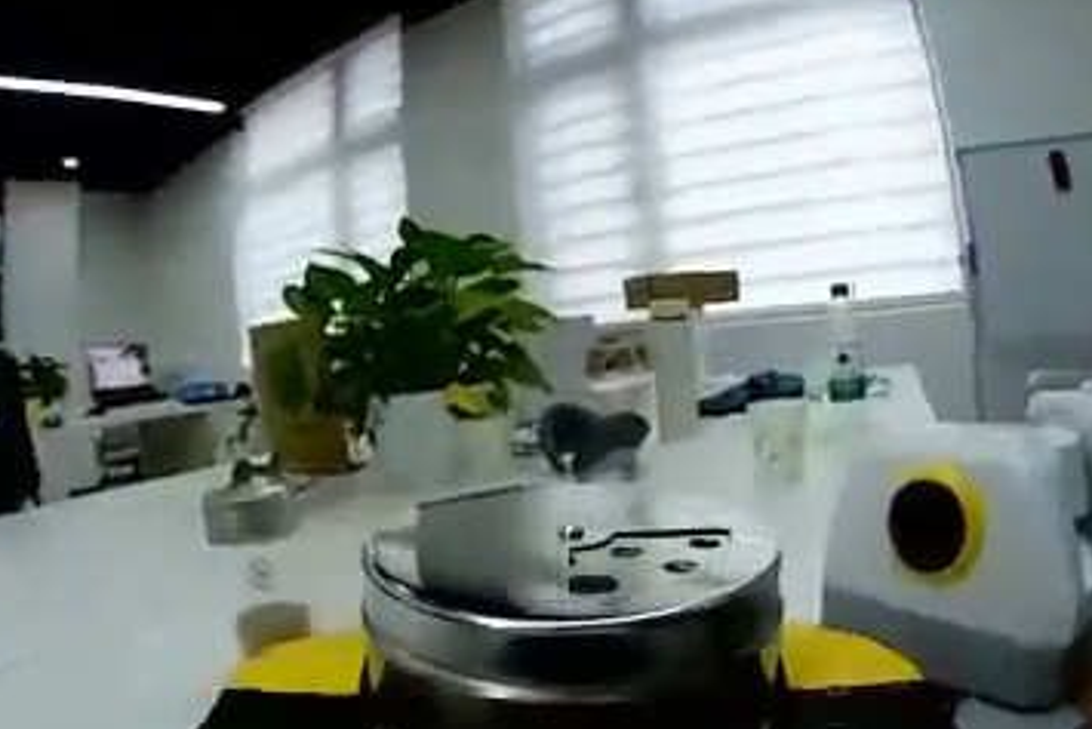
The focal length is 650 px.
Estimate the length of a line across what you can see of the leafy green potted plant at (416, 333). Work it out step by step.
Actual size ~ 33.7 cm
Edge pixels: (313, 262), (508, 397)
Apparent size = sqrt((508 - 313)**2 + (397 - 262)**2) = 237 px
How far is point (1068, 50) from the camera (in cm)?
150.0
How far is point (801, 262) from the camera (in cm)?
215.3
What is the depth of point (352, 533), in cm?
64.7
